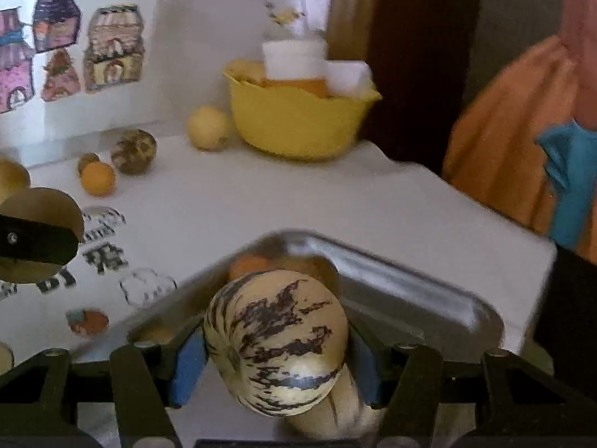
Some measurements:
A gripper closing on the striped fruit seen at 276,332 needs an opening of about 4.3 centimetres.
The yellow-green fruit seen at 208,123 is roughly 5.8 centimetres across.
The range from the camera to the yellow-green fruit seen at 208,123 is 51.0 centimetres.
